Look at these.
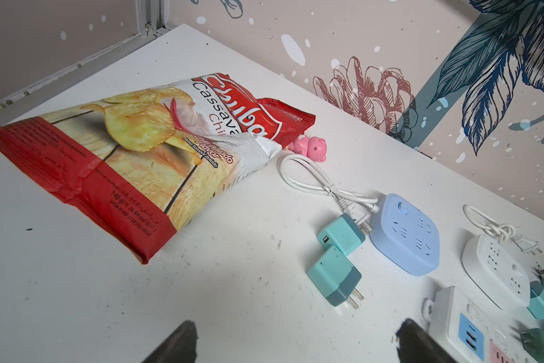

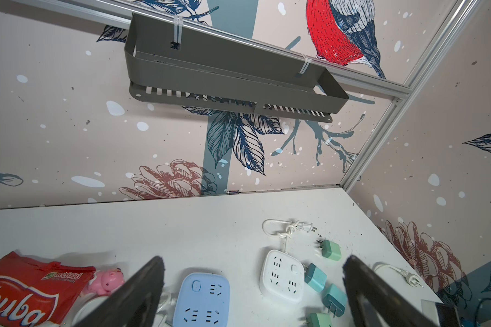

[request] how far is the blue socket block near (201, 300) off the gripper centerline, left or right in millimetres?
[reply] left 95mm
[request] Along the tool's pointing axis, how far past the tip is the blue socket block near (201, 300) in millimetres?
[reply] 140mm
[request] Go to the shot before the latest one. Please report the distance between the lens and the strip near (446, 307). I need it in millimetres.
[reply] 285mm
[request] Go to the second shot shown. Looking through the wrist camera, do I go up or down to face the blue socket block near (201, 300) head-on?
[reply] down
